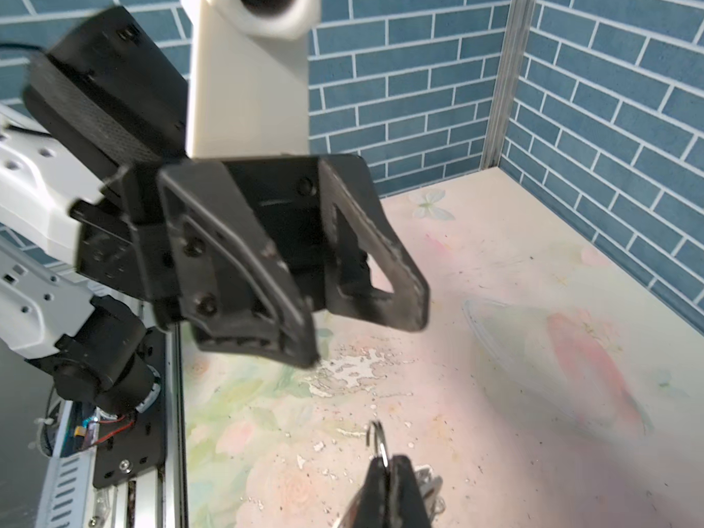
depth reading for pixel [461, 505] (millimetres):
356
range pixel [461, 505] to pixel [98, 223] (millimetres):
396
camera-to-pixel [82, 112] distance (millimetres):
160
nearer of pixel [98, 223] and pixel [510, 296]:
pixel [98, 223]
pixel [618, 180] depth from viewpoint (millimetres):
558
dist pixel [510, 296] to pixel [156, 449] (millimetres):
520
